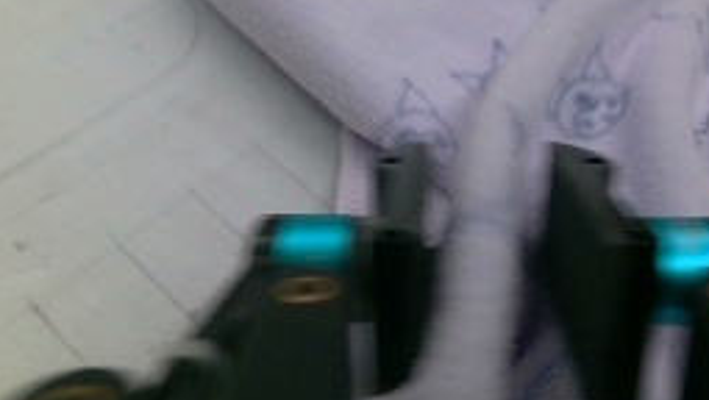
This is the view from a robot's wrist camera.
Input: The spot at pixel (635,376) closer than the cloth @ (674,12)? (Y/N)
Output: Y.
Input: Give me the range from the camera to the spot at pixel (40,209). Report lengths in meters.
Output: 0.143 meters.
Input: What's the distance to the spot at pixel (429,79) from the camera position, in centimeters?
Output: 14.6 centimeters.
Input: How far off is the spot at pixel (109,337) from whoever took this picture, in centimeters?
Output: 12.9 centimeters.
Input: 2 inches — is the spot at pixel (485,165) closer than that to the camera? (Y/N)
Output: N.
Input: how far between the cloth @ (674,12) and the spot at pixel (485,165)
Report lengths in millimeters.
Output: 97 millimeters.
